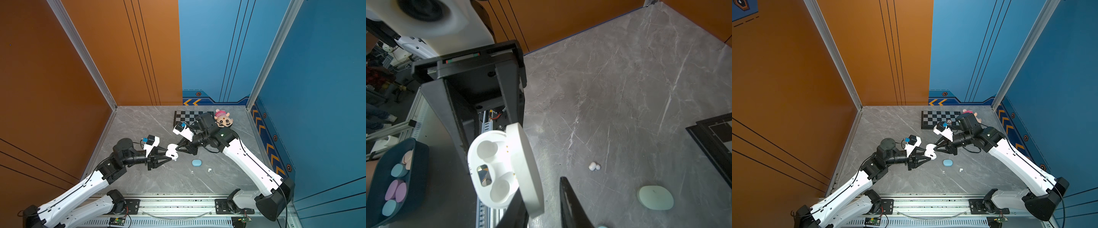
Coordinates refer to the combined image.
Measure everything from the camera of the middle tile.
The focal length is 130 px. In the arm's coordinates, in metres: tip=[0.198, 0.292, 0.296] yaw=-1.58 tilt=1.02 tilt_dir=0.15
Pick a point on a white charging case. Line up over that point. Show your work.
White charging case: pixel (493, 169)
Spot straight below the gripper: (543, 183)
Gap right in the image ~ -0.031 m
Gap up in the image ~ 0.008 m
Image right, in the arm's axes = (cos(yaw), sin(yaw)) = (cos(-1.58), sin(-1.58)) = (-0.009, -1.000)
Image up, in the arm's axes = (-sin(yaw), cos(yaw)) = (1.000, -0.009)
Move = gap right * image right + gap up * image up = -0.031 * (-0.009, -1.000) + 0.008 * (1.000, -0.009) = (0.008, 0.031) m
Goal = tip + move = (0.198, 0.292) + (0.008, 0.031) = (0.206, 0.323) m
Length of the move = sqrt(0.008**2 + 0.031**2) = 0.032 m
Lined up before the move (within 0.02 m)? 0.032 >= 0.02, so no
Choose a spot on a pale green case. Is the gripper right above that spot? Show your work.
Pale green case: pixel (656, 197)
Spot straight below the gripper: (543, 183)
Gap right in the image ~ 0.174 m
Gap up in the image ~ -0.018 m
Image right, in the arm's axes = (cos(yaw), sin(yaw)) = (cos(-1.58), sin(-1.58)) = (-0.009, -1.000)
Image up, in the arm's axes = (-sin(yaw), cos(yaw)) = (1.000, -0.009)
Move = gap right * image right + gap up * image up = 0.174 * (-0.009, -1.000) + (-0.018) * (1.000, -0.009) = (-0.020, -0.174) m
Goal = tip + move = (0.198, 0.292) + (-0.020, -0.174) = (0.178, 0.118) m
Length of the move = sqrt((-0.020)**2 + (-0.174)**2) = 0.175 m
Lined up (within 0.02 m)? 0.175 >= 0.02, so no
